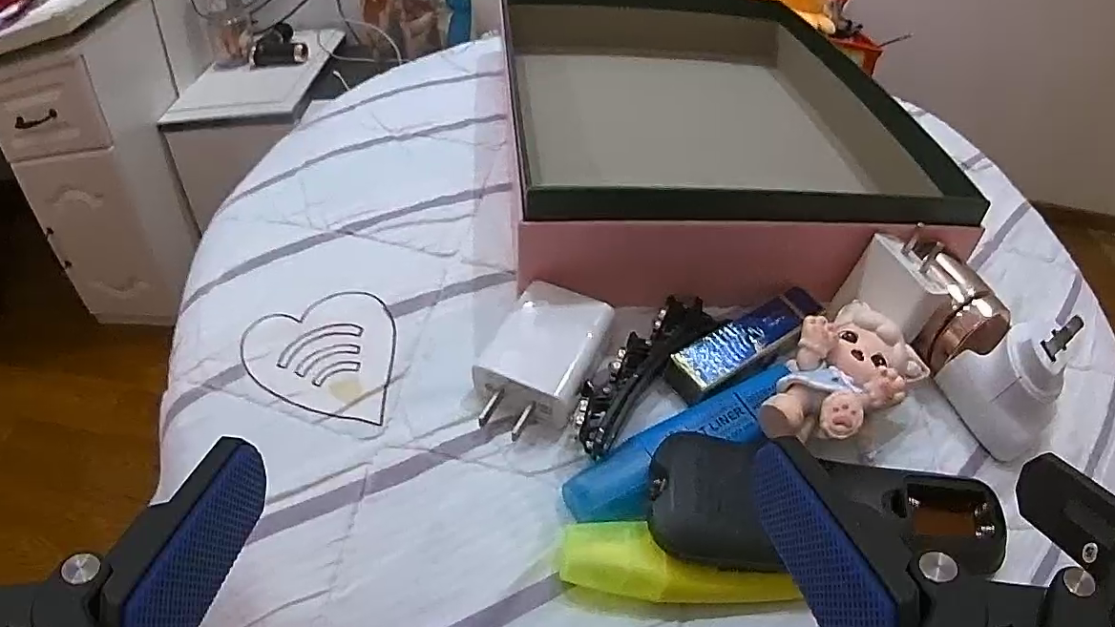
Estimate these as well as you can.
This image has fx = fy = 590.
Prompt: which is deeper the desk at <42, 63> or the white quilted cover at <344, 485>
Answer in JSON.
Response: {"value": "desk"}

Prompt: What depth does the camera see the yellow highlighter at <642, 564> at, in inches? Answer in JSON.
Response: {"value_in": 6.0}

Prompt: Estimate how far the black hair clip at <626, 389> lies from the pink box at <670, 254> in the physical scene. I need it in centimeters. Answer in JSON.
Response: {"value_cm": 6.1}

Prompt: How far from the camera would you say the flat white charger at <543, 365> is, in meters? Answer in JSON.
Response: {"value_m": 0.204}

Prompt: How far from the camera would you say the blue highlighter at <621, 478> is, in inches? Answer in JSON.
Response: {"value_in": 6.9}

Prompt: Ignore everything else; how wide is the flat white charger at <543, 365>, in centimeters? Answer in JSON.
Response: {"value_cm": 3.8}

